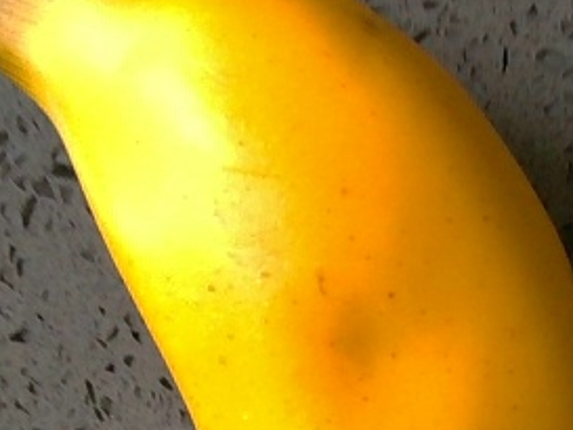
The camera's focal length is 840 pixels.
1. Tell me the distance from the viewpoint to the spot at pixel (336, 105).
6.6 cm
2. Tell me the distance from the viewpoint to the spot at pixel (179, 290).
6.9 cm
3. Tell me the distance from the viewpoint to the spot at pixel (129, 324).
11.4 cm
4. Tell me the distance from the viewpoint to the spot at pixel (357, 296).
6.3 cm
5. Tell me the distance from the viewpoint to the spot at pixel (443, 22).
10.2 cm
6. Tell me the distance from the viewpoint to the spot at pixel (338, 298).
6.3 cm
